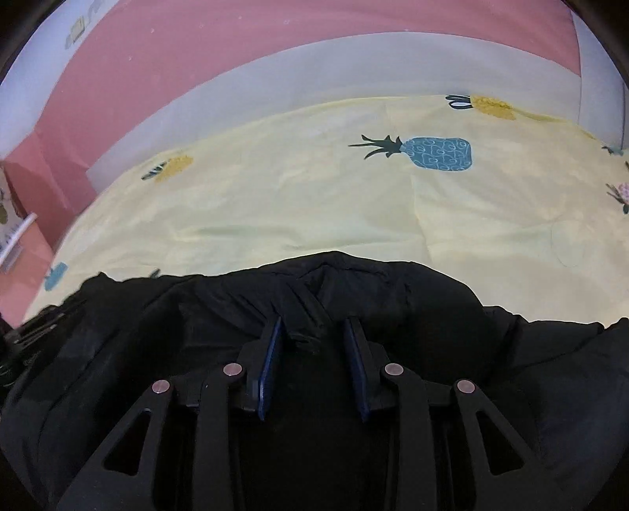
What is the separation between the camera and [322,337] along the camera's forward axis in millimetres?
109

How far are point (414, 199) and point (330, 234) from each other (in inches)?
3.59

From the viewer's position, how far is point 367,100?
40.6 cm

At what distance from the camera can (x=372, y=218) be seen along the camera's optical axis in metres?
0.205

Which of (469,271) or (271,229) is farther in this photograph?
(271,229)

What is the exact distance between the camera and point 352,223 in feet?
0.675

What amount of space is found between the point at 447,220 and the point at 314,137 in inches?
10.48

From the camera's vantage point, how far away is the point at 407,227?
0.619 ft

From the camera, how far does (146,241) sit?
28.4 centimetres

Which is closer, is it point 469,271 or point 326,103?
point 469,271

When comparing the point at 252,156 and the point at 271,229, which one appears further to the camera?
the point at 252,156

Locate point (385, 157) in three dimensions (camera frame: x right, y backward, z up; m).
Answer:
(0.090, -0.270, 0.133)

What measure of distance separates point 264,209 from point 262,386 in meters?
0.212

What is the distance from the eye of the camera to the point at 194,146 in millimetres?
510

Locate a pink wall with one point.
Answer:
(197, 47)

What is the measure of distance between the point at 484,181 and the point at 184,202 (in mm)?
405

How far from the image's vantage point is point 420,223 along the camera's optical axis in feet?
0.621

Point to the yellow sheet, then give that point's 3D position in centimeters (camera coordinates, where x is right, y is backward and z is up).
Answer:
[315, 197], at (0.3, -24.6, 7.0)

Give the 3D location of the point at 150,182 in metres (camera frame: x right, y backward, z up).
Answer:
(-0.381, -0.454, 0.191)

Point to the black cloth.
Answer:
(303, 311)

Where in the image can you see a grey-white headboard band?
(354, 67)
